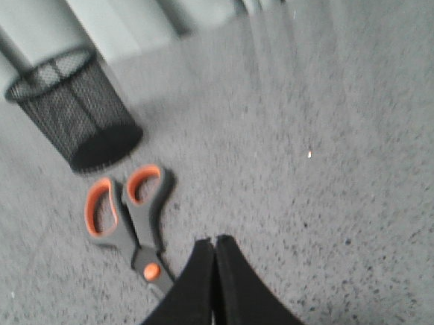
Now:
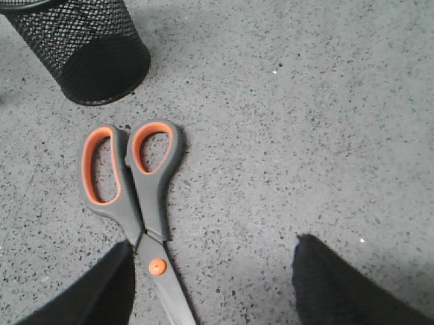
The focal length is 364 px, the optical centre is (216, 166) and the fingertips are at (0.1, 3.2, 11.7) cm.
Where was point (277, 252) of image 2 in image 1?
[259, 238]
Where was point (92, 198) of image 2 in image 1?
[93, 233]
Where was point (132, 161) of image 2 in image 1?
[127, 198]
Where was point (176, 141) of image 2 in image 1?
[163, 176]
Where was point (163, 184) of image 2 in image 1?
[155, 209]
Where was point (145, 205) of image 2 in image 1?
[139, 226]
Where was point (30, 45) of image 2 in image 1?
[41, 128]
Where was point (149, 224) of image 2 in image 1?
[143, 239]
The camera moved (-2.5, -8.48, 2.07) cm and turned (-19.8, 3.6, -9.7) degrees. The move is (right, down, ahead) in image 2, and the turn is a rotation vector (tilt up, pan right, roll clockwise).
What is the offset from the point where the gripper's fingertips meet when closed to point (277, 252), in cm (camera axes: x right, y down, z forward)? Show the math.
In image 1: (259, 238)
Lens distortion: small
With the camera's turn undone = (259, 238) rotated by (19.8, -3.6, 9.7) degrees = (234, 116)
Disparity in y = 116 - 252 = -136 px
Pixels from centre = 116 - 166 = -50 px
Depth = (focal length * move down - pixels from centre * move ahead) / disparity = (364 * (-8.48) - (-50) * 2.07) / (-136) = (-3086.72 - (-103.5)) / (-136) = -2983.22 / (-136) = 21.9 cm
Right of the camera = (x - centre x) * depth / focal length = (277 - 216) * 21.9 / 364 = 3.7 cm
Down from the camera = (y - centre y) * depth / focal length = (252 - 166) * 21.9 / 364 = 5.2 cm
From the fingertips = (right, down, depth) - fingertips = (3.7, 5.2, 21.9) - (0.1, 3.2, 11.7) = (3.6, 2.0, 10.2) cm
Between the fingers? no
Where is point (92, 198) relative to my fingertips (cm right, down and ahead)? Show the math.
In image 1: (93, 233)
Lens distortion: small
With the camera's turn undone = (93, 233) rotated by (19.8, -3.6, 9.7) degrees = (67, 82)
Disparity in y = 82 - 198 = -116 px
Pixels from centre = 82 - 166 = -84 px
Depth = (focal length * move down - pixels from centre * move ahead) / disparity = (364 * (-8.48) - (-84) * 2.07) / (-116) = (-3086.72 - (-173.88)) / (-116) = -2912.84 / (-116) = 25.1 cm
Right of the camera = (x - centre x) * depth / focal length = (92 - 216) * 25.1 / 364 = -8.6 cm
Down from the camera = (y - centre y) * depth / focal length = (198 - 166) * 25.1 / 364 = 2.2 cm
From the fingertips = (right, down, depth) - fingertips = (-8.6, 2.2, 25.1) - (0.1, 3.2, 11.7) = (-8.7, -1.0, 13.4) cm
Between the fingers? no
